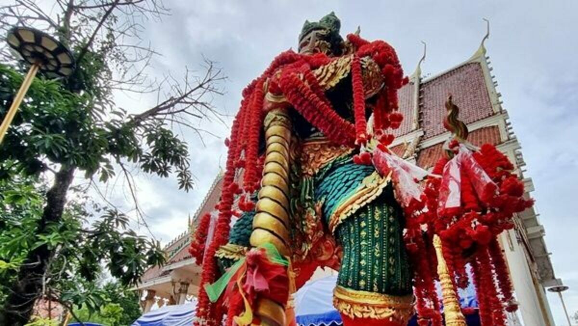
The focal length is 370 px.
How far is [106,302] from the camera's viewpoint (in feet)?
11.3

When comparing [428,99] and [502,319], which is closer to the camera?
[502,319]

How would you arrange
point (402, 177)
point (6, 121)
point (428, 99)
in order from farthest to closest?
1. point (428, 99)
2. point (6, 121)
3. point (402, 177)

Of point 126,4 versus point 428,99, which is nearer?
point 126,4

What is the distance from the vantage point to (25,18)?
13.1 feet

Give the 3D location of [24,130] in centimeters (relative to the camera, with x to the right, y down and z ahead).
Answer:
(-228, -28, 319)

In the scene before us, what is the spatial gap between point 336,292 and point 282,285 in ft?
0.74

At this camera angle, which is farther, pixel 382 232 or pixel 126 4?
pixel 126 4

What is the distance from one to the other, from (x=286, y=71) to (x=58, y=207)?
3.02 metres

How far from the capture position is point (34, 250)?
3234mm

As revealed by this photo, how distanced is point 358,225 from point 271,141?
638 millimetres

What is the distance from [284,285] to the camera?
136cm

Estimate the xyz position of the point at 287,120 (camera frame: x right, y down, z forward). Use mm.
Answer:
(-6, -227, 1970)

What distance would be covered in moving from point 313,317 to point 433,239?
3346 mm

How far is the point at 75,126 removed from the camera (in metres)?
3.36

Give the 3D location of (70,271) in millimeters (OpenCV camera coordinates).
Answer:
(-2419, 1200, 4082)

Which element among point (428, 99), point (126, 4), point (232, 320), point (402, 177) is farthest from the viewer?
point (428, 99)

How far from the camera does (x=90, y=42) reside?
430 centimetres

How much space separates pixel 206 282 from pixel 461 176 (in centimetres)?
121

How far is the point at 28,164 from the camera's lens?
10.5 feet

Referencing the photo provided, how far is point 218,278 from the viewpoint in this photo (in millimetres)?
1768

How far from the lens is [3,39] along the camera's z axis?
11.9 ft

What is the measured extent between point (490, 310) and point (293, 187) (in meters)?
0.97
